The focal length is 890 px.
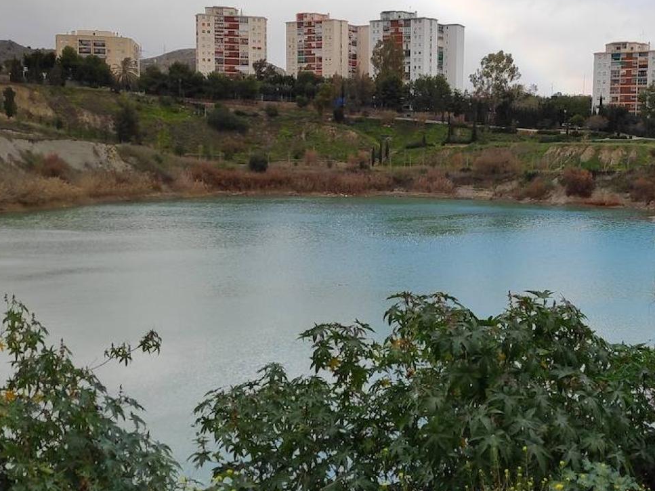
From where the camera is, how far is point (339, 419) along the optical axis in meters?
5.36

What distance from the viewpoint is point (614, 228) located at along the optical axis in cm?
3356

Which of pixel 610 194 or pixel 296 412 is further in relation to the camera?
pixel 610 194

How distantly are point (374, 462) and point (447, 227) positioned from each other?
2897cm

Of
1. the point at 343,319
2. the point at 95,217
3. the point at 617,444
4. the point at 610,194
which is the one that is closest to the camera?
the point at 617,444

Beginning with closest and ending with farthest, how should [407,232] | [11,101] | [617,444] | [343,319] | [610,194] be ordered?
[617,444], [343,319], [407,232], [610,194], [11,101]

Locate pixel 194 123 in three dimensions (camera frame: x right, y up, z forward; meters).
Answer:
(-9.87, 9.20, 69.50)

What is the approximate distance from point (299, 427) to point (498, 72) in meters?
74.2

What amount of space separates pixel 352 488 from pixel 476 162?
2059 inches

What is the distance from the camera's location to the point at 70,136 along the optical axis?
180ft

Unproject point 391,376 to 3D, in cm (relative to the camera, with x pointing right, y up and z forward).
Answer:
(52, -106, 719)

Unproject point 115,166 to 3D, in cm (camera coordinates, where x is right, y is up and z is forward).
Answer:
(-1162, 441, 5193)

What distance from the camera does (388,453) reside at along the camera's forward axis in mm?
4933

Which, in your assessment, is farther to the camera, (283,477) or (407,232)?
(407,232)

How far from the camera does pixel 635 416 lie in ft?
17.4

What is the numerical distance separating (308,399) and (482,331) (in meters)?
1.17

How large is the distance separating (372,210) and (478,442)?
38.2 meters

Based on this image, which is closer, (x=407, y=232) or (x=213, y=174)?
(x=407, y=232)

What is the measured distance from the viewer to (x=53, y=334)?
13.8 meters

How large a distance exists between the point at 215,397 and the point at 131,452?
2.42ft

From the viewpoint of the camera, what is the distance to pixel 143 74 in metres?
82.6

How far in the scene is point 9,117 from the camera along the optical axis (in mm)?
57095

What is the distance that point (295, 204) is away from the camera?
152ft
